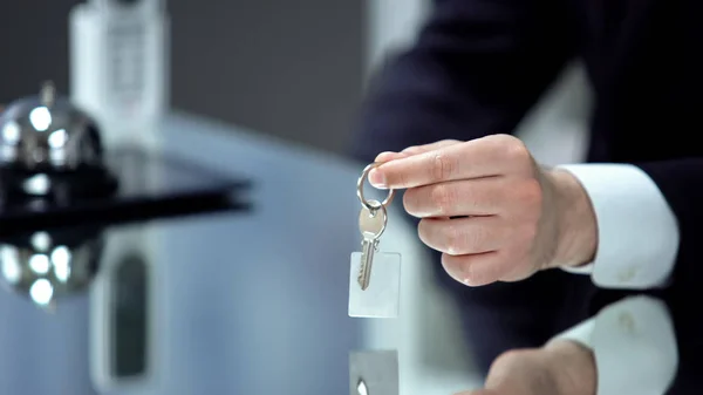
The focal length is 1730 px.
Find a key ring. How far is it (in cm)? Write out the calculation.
Location: (361, 189)
Endpoints: (363, 169), (377, 209)
Apparent span = sqrt((377 - 363)^2 + (209 - 169)^2) = 42 px
Actual span: about 2.3 cm
Distance from the camera = focal length * actual span / apparent span = 1730 * 2.3 / 42 = 94.7 cm
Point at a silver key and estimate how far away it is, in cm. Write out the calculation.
Location: (370, 238)
Endpoints: (362, 290), (375, 201)
Apparent span = sqrt((375 - 362)^2 + (290 - 201)^2) = 90 px
Actual span: about 5.0 cm
Distance from the camera = focal length * actual span / apparent span = 1730 * 5.0 / 90 = 96.1 cm
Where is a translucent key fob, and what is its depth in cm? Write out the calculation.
Location: (376, 287)
Endpoints: (369, 317), (384, 252)
Apparent span = sqrt((384 - 369)^2 + (317 - 252)^2) = 67 px
Actual span: about 3.7 cm
Distance from the camera = focal length * actual span / apparent span = 1730 * 3.7 / 67 = 95.5 cm
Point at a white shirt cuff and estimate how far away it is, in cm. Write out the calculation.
Location: (628, 227)
Endpoints: (609, 164), (646, 287)
Apparent span = sqrt((646 - 609)^2 + (287 - 164)^2) = 128 px
Actual span: about 8.4 cm
Distance from the camera = focal length * actual span / apparent span = 1730 * 8.4 / 128 = 113.5 cm
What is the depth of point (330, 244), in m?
1.261
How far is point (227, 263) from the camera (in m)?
1.213
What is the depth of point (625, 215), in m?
1.124
